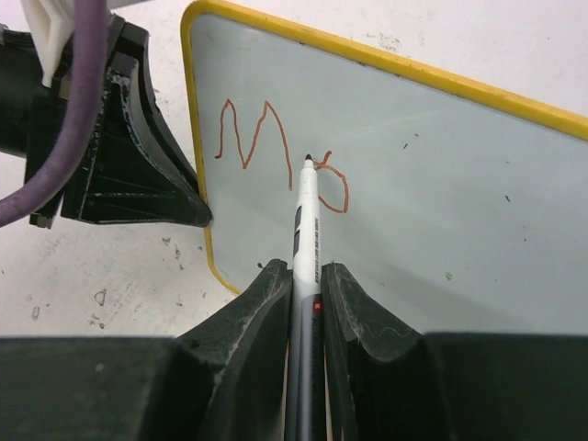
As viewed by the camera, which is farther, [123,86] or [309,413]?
[123,86]

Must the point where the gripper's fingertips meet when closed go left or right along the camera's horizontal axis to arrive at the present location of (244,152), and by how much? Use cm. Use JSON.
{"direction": "left", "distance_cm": 3.1}

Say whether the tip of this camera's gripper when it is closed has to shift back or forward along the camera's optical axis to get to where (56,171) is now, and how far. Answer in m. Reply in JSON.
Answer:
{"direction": "back", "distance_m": 0.031}

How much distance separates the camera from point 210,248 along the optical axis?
0.292m

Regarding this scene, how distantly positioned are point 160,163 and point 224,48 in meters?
0.080

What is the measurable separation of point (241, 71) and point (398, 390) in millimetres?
177

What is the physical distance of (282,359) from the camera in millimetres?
98

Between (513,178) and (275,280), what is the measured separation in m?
0.100

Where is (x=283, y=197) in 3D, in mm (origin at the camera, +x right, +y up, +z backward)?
(-6, 13, -224)

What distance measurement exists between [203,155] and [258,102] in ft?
0.199

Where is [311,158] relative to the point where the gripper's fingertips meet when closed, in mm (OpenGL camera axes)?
(4, 49, -47)

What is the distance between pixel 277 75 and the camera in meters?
0.180

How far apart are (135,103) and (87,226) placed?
0.224 metres

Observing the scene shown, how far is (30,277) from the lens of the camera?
37.1 centimetres

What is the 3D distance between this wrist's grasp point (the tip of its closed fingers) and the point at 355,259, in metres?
0.079

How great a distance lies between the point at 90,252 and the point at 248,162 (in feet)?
0.741

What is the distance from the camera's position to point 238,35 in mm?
177

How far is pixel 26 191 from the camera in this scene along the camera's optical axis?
121 millimetres

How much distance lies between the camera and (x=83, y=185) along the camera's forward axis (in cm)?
21.8

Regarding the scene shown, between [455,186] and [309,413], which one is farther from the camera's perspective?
[455,186]

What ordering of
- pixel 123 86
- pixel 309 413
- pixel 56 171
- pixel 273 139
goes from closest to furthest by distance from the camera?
pixel 309 413
pixel 56 171
pixel 123 86
pixel 273 139

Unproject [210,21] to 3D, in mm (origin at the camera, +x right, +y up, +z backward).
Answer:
(-37, 89, -180)

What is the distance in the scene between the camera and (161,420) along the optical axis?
31mm

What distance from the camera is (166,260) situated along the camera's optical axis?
35.7 centimetres

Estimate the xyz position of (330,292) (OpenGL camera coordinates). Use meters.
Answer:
(0.010, -0.020, -0.110)

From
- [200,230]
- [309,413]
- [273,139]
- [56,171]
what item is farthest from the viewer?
[200,230]

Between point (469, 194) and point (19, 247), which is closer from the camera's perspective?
point (469, 194)
